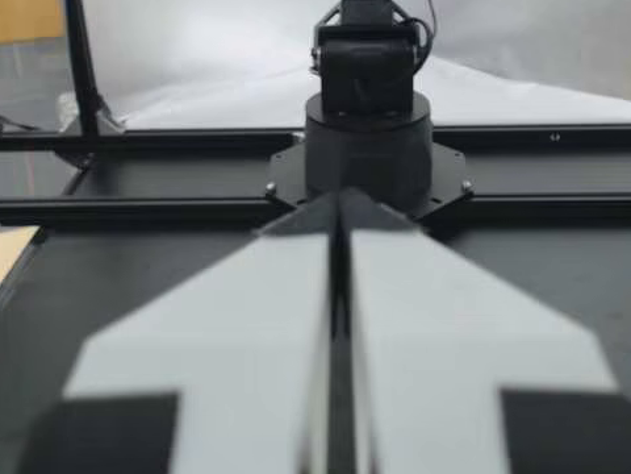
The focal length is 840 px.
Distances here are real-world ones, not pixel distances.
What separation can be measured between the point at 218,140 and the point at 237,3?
0.781 feet

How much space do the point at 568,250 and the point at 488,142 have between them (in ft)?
0.76

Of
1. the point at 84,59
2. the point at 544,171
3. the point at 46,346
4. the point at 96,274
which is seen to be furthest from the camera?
the point at 84,59

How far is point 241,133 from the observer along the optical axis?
2.992 feet

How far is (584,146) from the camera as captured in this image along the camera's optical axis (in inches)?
34.99

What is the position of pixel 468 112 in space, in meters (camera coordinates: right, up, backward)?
(0.187, 0.152, -1.020)

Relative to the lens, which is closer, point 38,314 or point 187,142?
point 38,314

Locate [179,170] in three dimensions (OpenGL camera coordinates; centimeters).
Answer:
(-14.2, 6.9, -87.4)

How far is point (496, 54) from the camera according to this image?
3.703 ft

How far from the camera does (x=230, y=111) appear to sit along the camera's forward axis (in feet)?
3.35

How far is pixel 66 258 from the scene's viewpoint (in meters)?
0.71

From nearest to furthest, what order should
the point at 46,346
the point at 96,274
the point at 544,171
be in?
the point at 46,346 → the point at 96,274 → the point at 544,171

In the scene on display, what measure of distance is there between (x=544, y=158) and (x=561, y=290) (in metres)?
0.26

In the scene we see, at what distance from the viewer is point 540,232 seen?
721mm

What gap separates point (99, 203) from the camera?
0.75 metres

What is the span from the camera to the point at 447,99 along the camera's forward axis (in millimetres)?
1061

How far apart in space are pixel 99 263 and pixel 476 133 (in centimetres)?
42.1

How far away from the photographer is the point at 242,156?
0.90 meters

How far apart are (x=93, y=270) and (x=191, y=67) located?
0.46 meters

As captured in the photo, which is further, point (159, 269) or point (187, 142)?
point (187, 142)

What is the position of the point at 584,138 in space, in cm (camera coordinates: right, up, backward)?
(28.7, 10.5, -88.9)

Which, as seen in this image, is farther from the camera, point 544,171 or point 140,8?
point 140,8

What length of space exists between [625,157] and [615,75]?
0.963 feet
